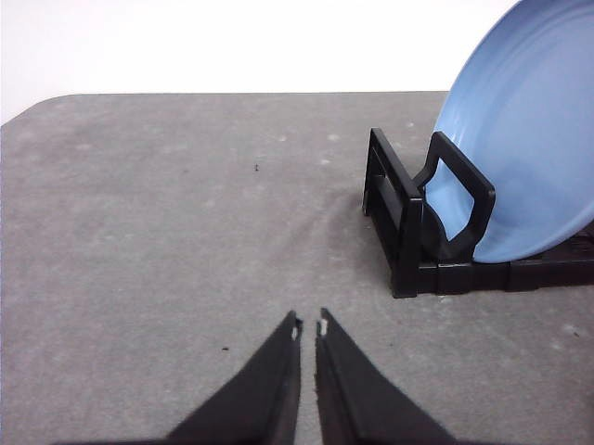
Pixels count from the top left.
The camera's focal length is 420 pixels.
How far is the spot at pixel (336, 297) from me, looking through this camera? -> That's 29.6cm.
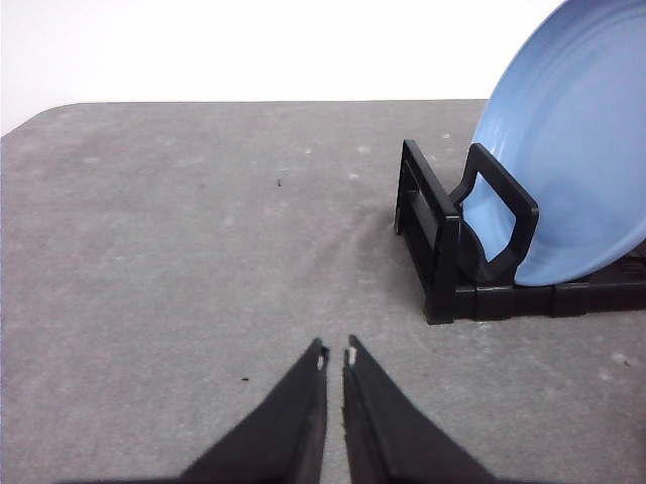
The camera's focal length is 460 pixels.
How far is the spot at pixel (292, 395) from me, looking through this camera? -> That's 9.1cm.
